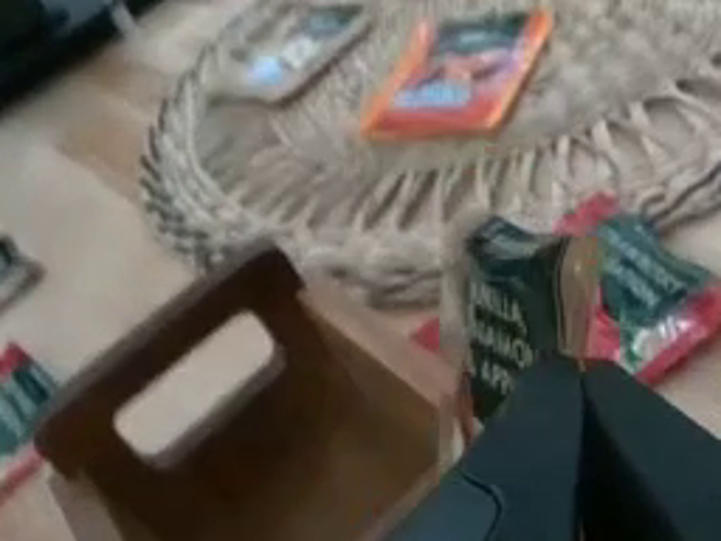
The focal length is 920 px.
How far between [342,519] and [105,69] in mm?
411

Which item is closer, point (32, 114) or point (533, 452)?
point (533, 452)

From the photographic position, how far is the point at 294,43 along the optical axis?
45.7 centimetres

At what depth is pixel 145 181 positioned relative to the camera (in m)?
0.426

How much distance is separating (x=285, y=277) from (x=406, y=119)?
13.6cm

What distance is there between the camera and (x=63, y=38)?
594 mm

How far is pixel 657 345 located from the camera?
0.740 ft

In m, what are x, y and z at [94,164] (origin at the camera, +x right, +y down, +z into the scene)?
(-0.129, -0.053, 0.471)

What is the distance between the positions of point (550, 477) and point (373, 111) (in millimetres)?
310

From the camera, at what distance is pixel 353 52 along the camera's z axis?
432 mm

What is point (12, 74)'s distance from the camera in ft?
1.914

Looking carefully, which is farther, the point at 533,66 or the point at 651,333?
the point at 533,66

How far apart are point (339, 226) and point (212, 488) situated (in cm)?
12.0

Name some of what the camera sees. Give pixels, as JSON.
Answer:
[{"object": "sachet", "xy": [511, 316]}]

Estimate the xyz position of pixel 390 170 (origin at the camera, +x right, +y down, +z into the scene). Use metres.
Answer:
(0.012, -0.037, 0.343)

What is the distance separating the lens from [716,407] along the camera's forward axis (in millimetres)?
209

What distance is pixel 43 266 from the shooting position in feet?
1.344

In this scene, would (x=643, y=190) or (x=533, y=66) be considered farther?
(x=533, y=66)
